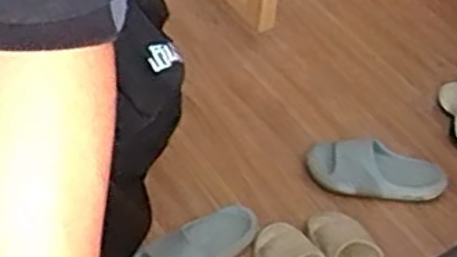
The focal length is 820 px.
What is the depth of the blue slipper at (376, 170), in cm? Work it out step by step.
Edge pixels: (304, 163), (447, 177)
Real size across the line of sight ≈ 28.2 cm
Apparent size = √((447 − 304)² + (177 − 163)²) = 144 px
Depth = focal length × real size / apparent size = 820 × 28.2 / 144 = 160.6 cm
